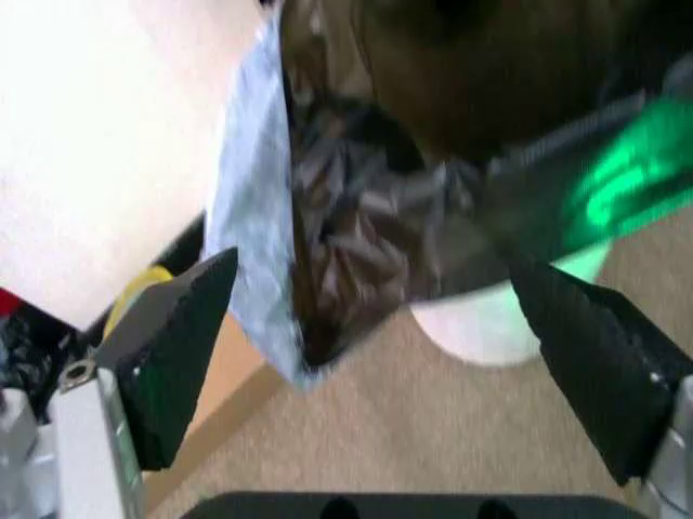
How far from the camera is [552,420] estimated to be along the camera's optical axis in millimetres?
346

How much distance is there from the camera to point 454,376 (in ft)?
1.306

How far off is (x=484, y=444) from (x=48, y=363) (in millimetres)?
693

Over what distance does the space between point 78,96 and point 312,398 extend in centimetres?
40.2

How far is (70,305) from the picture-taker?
0.548 metres

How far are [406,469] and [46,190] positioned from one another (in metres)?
0.524

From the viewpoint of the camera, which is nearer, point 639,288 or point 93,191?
point 639,288

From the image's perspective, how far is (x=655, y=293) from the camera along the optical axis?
361 mm

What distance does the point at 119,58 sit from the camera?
0.425 m

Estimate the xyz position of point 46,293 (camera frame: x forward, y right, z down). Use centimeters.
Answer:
(51.9, -45.0, 3.5)

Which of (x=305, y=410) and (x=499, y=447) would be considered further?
(x=305, y=410)

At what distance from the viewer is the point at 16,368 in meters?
0.584

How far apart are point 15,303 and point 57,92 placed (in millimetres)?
367

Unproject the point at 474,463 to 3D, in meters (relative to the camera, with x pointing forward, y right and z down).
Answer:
(0.355, 0.131, 0.153)

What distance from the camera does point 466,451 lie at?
1.189 ft

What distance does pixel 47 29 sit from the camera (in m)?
0.382

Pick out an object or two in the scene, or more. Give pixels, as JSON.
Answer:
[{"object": "bag", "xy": [368, 205]}]

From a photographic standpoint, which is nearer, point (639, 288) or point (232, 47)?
point (639, 288)
